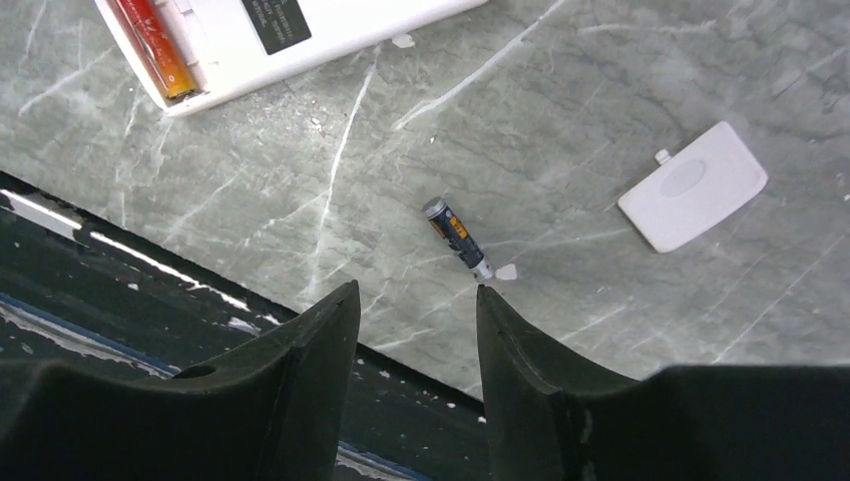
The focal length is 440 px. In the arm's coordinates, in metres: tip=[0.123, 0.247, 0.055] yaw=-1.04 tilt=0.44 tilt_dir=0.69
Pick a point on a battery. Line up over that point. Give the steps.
Battery: pixel (447, 224)
Spot straight below the gripper: (428, 236)
Gap right in the image ~ 0.009 m
Gap up in the image ~ 0.007 m
Image right, in the arm's axes = (cos(yaw), sin(yaw)) = (cos(-1.04), sin(-1.04)) = (0.506, -0.862)
Image up, in the arm's axes = (-sin(yaw), cos(yaw)) = (0.862, 0.506)
Move = gap right * image right + gap up * image up = 0.009 * (0.506, -0.862) + 0.007 * (0.862, 0.506) = (0.011, -0.004) m
Goal = tip + move = (0.123, 0.247) + (0.011, -0.004) = (0.134, 0.243) m
Length of the move = sqrt(0.011**2 + (-0.004)**2) = 0.012 m
Lined up before the move (within 0.02 m)? 0.012 < 0.02, so yes
